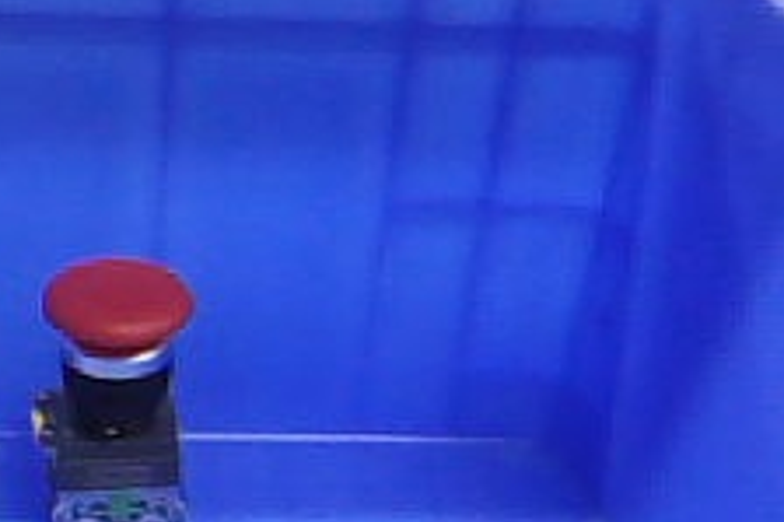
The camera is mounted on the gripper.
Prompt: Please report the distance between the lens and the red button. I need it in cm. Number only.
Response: 41

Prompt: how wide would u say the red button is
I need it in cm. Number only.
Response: 4

